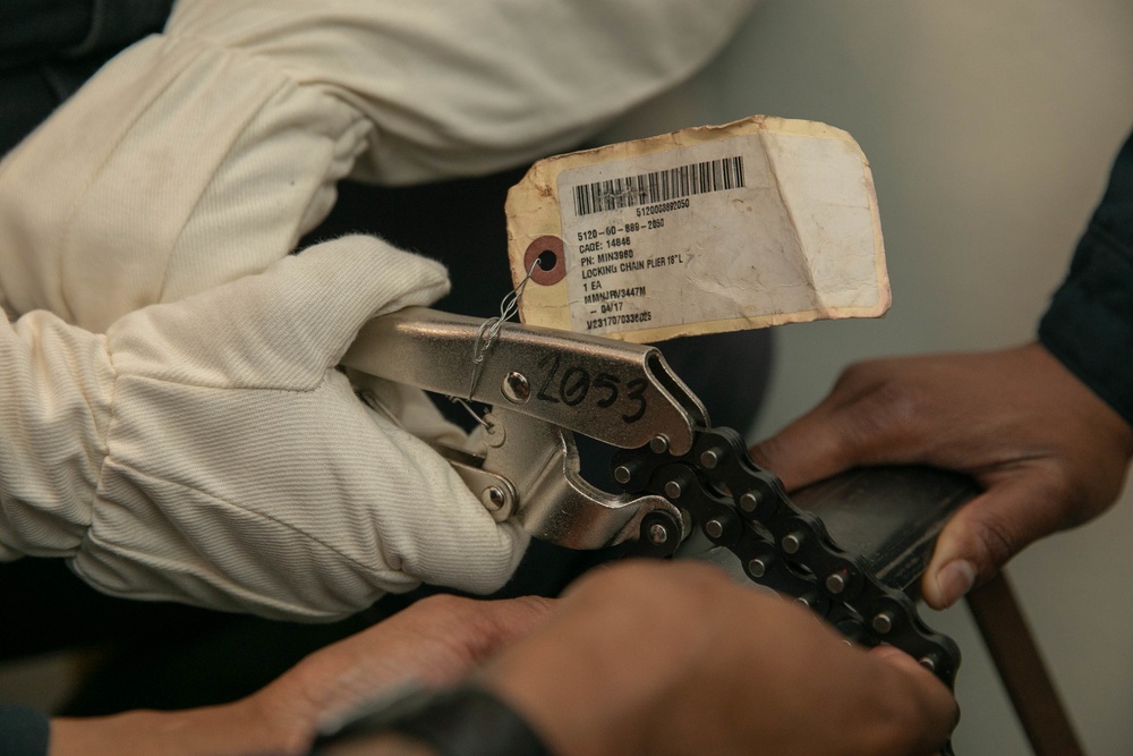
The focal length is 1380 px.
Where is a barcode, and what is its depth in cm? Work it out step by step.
Location: (658, 185)
Edges: (574, 203), (742, 169)
Size in the image = sqrt((742 - 574)**2 + (203 - 169)**2) = 171 px
Physical size ~ 5.5 cm
Depth = focal length * physical size / size in the image = 1380 * 5.5 / 171 = 44.4 cm
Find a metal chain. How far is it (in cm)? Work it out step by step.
Location: (776, 541)
Edges: (633, 449), (956, 667)
Size in the image = sqrt((956 - 633)**2 + (667 - 449)**2) = 390 px
Physical size ~ 12.7 cm
Depth = focal length * physical size / size in the image = 1380 * 12.7 / 390 = 44.9 cm
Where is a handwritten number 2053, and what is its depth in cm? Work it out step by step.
Location: (582, 384)
Edges: (543, 376), (644, 401)
Size in the image = sqrt((644 - 543)**2 + (401 - 376)**2) = 104 px
Physical size ~ 3.3 cm
Depth = focal length * physical size / size in the image = 1380 * 3.3 / 104 = 43.8 cm
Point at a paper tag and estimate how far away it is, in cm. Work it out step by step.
Location: (700, 231)
Edges: (510, 248), (877, 218)
Size in the image = sqrt((877 - 510)**2 + (248 - 218)**2) = 368 px
Physical size ~ 11.8 cm
Depth = focal length * physical size / size in the image = 1380 * 11.8 / 368 = 44.3 cm
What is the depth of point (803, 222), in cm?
42.9
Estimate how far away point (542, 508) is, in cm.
46.6
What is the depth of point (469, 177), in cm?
56.8
